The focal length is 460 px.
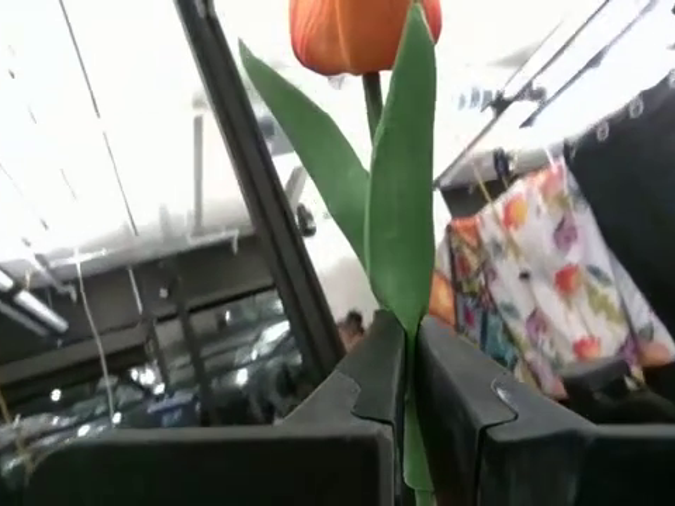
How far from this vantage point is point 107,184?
138.31 inches

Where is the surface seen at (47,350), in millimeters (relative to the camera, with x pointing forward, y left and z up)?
(4004, 2472, -835)

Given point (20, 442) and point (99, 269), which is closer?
point (20, 442)

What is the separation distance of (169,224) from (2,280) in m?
2.025

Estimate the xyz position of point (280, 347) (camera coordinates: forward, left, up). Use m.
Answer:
(4.325, 0.530, -0.895)

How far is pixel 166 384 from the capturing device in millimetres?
4282

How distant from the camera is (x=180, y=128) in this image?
3.320 m

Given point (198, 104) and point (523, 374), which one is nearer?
point (523, 374)

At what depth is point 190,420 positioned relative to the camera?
290.7 cm

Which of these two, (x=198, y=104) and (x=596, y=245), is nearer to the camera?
(x=596, y=245)

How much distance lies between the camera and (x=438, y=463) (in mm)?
79

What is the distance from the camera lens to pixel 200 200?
14.000ft

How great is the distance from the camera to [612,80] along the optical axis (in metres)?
3.047

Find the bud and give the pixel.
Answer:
[359,33]

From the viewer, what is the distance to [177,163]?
12.007 ft

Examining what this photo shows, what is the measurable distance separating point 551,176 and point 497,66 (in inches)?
60.36

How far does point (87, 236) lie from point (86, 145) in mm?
1186

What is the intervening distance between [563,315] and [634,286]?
0.404m
